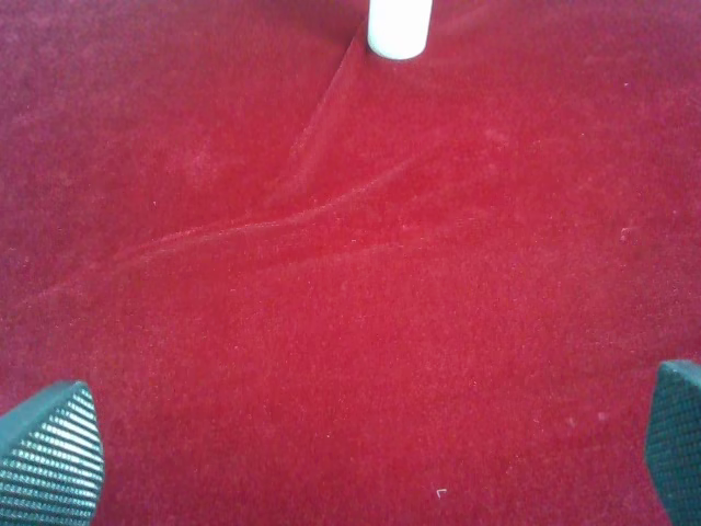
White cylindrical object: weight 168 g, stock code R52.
Query: What is the distance between the camera and the spot at column 397, row 24, in cm?
Result: 51.6 centimeters
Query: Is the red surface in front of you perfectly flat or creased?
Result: Creased
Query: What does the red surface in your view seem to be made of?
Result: It seems to be made of a soft, velvety fabric.
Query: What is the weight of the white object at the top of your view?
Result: The white object weighs 168 g.
Query: Please tell me the depth of the surface at column 11, row 261 as seen from the camera. Use cm.
Result: 42.4 centimeters
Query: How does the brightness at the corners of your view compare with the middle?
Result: Darker at the corners
Query: distance from the surface at column 123, row 49 to the spot at column 397, row 24, in cm?
Result: 22.0 centimeters
Query: how far away is the surface at column 682, row 507 from the camera in this shot
Use cm.
Result: 10.3 centimeters
